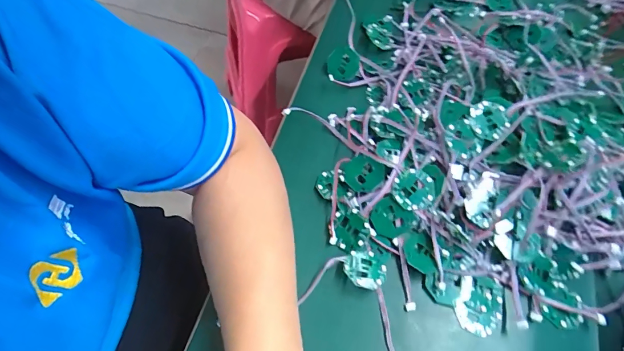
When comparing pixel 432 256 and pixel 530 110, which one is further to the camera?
pixel 530 110

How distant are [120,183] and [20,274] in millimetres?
74

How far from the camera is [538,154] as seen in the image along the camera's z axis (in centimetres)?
32.3

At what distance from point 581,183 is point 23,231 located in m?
0.38

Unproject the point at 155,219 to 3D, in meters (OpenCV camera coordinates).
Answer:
(-0.180, 0.050, 0.439)

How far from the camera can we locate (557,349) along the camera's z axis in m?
0.29

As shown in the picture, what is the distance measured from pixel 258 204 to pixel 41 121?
147 millimetres

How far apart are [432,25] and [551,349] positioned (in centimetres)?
33.7

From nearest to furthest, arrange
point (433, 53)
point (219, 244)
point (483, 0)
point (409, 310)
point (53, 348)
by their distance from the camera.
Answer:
point (53, 348) → point (219, 244) → point (409, 310) → point (433, 53) → point (483, 0)

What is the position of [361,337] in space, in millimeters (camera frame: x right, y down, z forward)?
(39, 125, 296)

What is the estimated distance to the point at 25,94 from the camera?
0.16 metres

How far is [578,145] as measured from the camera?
1.008 ft

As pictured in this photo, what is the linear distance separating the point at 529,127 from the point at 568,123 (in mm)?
49

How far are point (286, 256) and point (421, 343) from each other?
4.85 inches

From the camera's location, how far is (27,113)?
164 mm

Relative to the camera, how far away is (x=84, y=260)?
21.4cm

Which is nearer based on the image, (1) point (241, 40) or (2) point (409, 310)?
(2) point (409, 310)

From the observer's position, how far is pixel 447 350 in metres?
0.29

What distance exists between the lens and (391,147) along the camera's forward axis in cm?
35.7

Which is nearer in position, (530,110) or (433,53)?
(530,110)

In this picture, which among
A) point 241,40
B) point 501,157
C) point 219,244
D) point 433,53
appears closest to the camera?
point 219,244

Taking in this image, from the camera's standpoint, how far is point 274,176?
0.30 m

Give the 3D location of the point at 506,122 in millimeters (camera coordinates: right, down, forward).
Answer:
(169, -46, 332)
